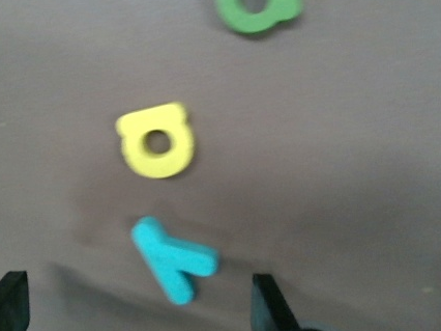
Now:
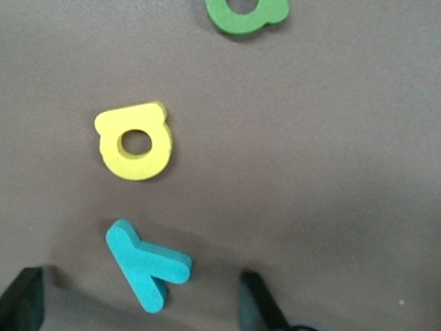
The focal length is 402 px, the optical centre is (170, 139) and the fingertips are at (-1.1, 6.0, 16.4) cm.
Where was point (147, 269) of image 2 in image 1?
[174, 263]
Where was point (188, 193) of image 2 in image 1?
[211, 189]
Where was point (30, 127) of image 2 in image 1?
[57, 131]
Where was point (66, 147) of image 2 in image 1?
[91, 149]
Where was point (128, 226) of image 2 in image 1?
[155, 222]
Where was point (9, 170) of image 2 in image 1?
[38, 173]
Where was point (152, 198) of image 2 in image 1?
[176, 195]
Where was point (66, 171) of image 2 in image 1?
[92, 172]
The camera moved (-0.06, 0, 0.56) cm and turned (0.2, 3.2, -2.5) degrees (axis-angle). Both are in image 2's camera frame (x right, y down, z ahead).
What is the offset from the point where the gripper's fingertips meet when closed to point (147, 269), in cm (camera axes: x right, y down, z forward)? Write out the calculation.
Same point in image 1: (174, 263)
Lens distortion: small
Without the rotation = (174, 263) rotated by (-0.2, -3.2, 2.5) degrees = (146, 264)
Disparity in y = 264 - 269 = -5 px, too small to triangulate
Estimated depth ≈ 14.2 cm
Right of the camera = (x - centre x) × depth / focal length = (147 - 170) × 14.2 / 402 = -0.8 cm
Down from the camera = (y - centre y) × depth / focal length = (269 - 139) × 14.2 / 402 = 4.6 cm
From the fingertips = (right, down, depth) - fingertips = (-0.8, 4.6, 14.2) - (-1.1, 6.0, 16.4) = (0.3, -1.4, -2.2) cm
Would closing now pinch that exact spot? maybe
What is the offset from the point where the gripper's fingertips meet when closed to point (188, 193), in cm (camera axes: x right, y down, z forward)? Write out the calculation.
Same point in image 1: (211, 189)
Lens distortion: small
Without the rotation = (211, 189) rotated by (-0.2, -3.2, 2.5) degrees = (186, 191)
Disparity in x = 186 - 188 = -2 px, too small to triangulate
Estimated depth ≈ 14.4 cm
Right of the camera = (x - centre x) × depth / focal length = (188 - 170) × 14.4 / 402 = 0.6 cm
Down from the camera = (y - centre y) × depth / focal length = (193 - 139) × 14.4 / 402 = 1.9 cm
From the fingertips = (right, down, depth) - fingertips = (0.6, 1.9, 14.4) - (-1.1, 6.0, 16.4) = (1.7, -4.1, -2.0) cm
Would closing now pinch that exact spot? no
